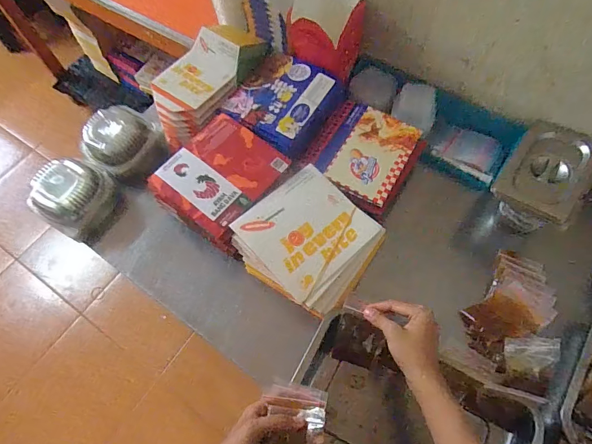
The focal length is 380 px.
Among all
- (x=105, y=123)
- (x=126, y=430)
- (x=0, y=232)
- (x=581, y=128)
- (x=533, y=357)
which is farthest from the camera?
(x=0, y=232)

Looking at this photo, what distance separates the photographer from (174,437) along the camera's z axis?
1.28 metres

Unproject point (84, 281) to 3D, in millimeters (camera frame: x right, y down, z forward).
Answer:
(-857, 242, 1549)

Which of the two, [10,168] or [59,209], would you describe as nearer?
[59,209]

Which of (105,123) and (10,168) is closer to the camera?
(105,123)

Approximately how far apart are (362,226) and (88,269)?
1360 millimetres

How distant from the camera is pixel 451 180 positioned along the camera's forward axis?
2.388 ft

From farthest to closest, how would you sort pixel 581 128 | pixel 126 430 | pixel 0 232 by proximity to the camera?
pixel 0 232
pixel 126 430
pixel 581 128

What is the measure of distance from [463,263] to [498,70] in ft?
1.13

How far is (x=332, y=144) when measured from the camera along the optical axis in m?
0.66

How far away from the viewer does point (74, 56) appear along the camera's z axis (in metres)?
1.75

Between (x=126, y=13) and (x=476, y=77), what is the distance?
80.0 cm

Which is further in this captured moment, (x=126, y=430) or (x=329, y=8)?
(x=126, y=430)

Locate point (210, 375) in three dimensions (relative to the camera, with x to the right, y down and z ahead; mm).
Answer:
(-307, 552, 1363)

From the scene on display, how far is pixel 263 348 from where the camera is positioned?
1.943 ft

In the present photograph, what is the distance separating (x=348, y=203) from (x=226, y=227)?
0.644 ft

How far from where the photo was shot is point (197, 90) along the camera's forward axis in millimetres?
671

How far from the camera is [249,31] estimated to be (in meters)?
0.74

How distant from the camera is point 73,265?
1544 mm

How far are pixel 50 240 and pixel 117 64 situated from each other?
79.9 cm

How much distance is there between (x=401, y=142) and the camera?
0.66 meters

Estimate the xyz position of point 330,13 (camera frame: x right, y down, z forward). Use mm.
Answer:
(64, -385, 705)

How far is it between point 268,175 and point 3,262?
4.865ft
